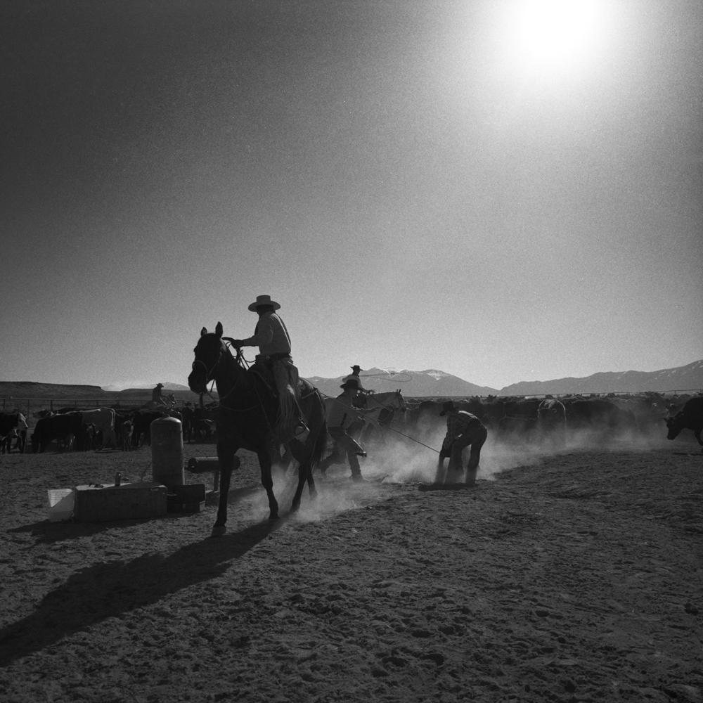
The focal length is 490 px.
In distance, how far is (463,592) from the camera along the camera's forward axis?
4.41 m

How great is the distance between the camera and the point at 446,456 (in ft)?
37.5

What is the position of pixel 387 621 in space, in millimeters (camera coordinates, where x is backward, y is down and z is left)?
(-3857, 2108, -282)

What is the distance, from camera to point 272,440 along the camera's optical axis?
25.2 feet

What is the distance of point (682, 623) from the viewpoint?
3.76m

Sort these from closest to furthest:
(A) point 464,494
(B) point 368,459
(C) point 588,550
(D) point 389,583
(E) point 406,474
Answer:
1. (D) point 389,583
2. (C) point 588,550
3. (A) point 464,494
4. (E) point 406,474
5. (B) point 368,459

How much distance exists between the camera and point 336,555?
5.66 meters

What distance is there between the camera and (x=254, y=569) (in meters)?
5.16

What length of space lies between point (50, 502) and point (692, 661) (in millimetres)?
8509

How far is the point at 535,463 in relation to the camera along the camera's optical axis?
47.5 ft

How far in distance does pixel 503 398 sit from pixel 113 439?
30.3 meters

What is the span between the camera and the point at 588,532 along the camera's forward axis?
6520 millimetres

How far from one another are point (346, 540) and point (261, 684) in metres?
3.36

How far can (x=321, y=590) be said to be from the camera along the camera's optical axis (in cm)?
451

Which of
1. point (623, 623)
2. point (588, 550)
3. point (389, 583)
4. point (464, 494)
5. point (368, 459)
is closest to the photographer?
point (623, 623)

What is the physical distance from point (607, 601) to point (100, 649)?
157 inches

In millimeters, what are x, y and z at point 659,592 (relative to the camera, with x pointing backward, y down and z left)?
(-4391, 2143, -2736)

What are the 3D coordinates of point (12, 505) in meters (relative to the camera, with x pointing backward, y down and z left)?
(-8.94, 2.79, 6.13)

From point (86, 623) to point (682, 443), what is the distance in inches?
841

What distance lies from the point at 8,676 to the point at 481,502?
709 cm

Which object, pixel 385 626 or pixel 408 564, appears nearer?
pixel 385 626

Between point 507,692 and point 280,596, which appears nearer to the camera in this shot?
point 507,692

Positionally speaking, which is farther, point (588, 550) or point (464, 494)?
point (464, 494)
